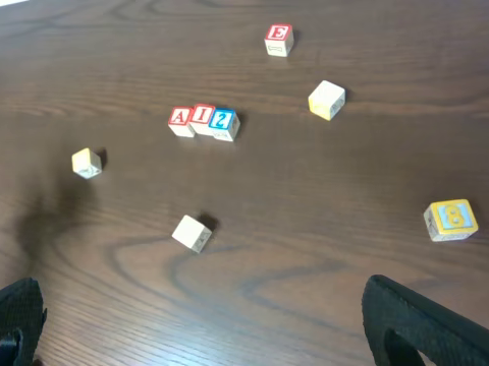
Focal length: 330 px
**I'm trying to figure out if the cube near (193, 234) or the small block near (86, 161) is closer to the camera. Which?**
The cube.

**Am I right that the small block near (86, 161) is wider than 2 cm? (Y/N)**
Y.

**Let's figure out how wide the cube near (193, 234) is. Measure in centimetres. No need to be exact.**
4 cm.

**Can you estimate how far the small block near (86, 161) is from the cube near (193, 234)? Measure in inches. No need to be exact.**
8 in.

